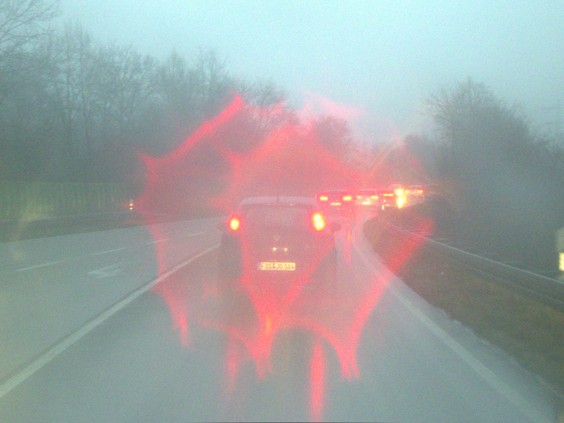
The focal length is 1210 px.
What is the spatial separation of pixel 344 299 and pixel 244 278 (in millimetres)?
1304

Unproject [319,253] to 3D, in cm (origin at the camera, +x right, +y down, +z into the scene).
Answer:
(48, 53, 1548)

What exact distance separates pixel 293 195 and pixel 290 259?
84 centimetres

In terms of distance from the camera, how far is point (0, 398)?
854 centimetres

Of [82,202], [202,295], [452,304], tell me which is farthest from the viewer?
[82,202]

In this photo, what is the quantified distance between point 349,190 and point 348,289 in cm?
4220

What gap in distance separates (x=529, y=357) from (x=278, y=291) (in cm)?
492

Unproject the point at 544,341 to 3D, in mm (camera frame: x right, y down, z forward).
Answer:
(2613, 1289, 12044)

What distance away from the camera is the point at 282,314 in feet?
50.7

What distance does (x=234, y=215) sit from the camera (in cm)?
1557

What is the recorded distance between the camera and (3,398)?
878 centimetres

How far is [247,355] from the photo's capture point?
51.0 feet

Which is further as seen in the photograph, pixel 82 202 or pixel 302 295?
pixel 82 202

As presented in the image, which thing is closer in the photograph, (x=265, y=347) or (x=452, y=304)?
(x=265, y=347)

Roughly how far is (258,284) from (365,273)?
138cm

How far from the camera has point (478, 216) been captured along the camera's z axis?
3750 cm

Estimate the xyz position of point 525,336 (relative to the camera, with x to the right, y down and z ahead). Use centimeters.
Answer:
(250, 127, 1237)

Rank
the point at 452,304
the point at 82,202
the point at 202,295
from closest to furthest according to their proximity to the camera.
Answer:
the point at 202,295, the point at 452,304, the point at 82,202

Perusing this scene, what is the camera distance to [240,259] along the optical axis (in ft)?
50.9

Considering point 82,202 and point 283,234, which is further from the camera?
point 82,202

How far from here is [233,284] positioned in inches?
614

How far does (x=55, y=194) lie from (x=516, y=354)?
32.4 m

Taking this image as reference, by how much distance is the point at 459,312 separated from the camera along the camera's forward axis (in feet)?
51.0
